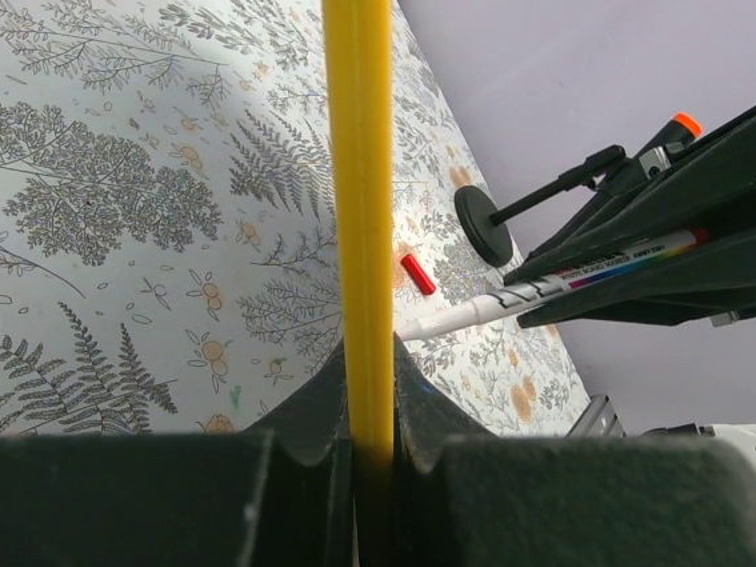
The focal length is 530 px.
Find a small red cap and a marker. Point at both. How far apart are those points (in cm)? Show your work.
Small red cap: pixel (410, 263), depth ≈ 48.2 cm
Marker: pixel (511, 300), depth ≈ 18.3 cm
Offset in the image plane ≈ 3.0 cm
Depth offset = 48.2 - 18.3 = 29.9 cm
Straight-line distance = √(offset in the image plane² + depth offset²) = √(3.0² + 29.9²) = 30.1 cm
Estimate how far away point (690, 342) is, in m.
0.715
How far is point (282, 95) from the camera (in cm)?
44.5
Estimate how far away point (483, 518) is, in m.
0.037
